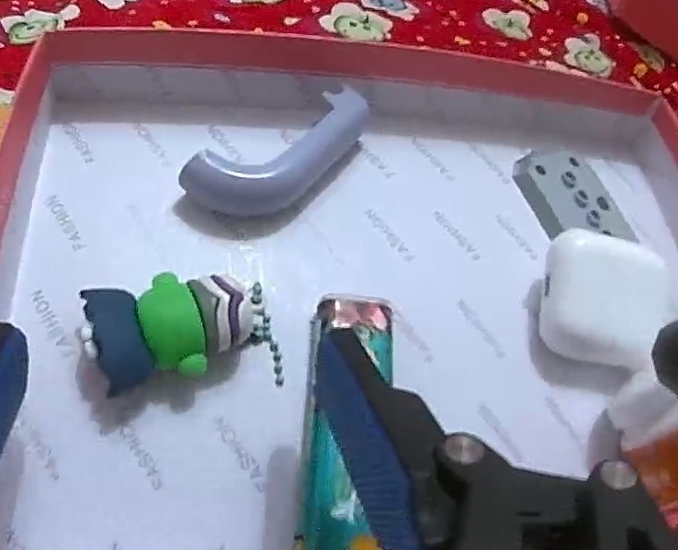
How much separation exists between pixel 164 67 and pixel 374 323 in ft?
0.371

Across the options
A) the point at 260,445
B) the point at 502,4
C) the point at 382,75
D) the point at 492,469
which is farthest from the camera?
the point at 502,4

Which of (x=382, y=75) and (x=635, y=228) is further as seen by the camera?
(x=635, y=228)

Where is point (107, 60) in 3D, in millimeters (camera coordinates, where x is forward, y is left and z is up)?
(174, 79, 75)

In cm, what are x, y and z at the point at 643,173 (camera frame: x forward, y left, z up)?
(25.7, -16.0, 4.3)

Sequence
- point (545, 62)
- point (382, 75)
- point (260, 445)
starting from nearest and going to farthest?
point (260, 445) < point (382, 75) < point (545, 62)

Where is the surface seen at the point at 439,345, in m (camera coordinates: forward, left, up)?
(0.178, -0.033, -0.023)

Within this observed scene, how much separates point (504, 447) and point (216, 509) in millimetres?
88

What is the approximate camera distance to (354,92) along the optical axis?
0.200m

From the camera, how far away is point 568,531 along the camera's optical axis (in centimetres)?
7.9

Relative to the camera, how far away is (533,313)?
194 millimetres

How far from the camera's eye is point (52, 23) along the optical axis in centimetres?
21.5

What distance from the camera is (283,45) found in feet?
0.615

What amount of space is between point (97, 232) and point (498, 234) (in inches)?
5.60

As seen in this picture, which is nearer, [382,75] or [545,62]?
[382,75]

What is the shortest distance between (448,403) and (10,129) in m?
0.155

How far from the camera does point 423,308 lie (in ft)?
0.599

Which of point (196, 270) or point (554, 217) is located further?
point (554, 217)

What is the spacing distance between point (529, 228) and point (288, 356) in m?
0.111

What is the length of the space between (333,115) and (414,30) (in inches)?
4.71

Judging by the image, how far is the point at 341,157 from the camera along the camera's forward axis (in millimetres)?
205

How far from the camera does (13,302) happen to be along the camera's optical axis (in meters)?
0.144

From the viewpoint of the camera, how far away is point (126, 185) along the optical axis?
17.4 cm
